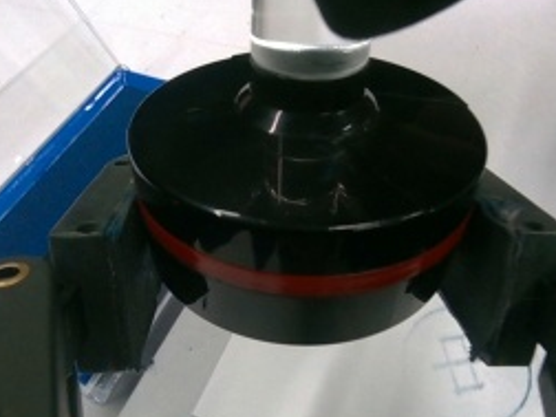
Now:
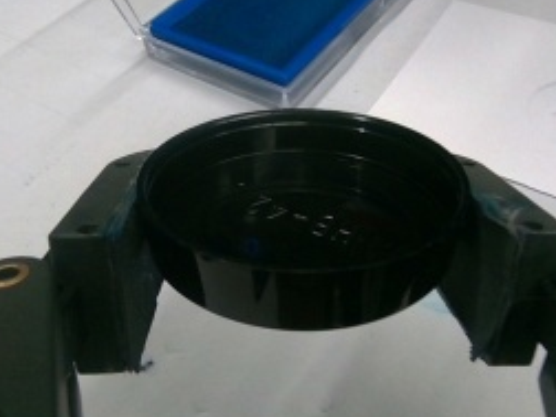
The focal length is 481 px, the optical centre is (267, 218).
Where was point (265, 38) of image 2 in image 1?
hidden
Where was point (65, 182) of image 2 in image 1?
out of view
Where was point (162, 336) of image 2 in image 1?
out of view
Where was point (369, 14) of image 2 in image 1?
hidden
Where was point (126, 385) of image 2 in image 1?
out of view
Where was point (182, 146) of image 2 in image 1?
moved
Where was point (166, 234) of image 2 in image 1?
on the gripper
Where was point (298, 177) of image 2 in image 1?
moved
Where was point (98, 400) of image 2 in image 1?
out of view
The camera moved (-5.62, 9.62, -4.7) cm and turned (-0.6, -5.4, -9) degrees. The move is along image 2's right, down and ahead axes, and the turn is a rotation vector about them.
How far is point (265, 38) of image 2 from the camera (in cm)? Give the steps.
Same point in image 1: hidden, so can't triangulate
Depth ≈ 22.3 cm
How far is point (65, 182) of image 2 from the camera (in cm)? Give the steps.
Same point in image 1: out of view, so can't triangulate
Depth ≈ 19.8 cm
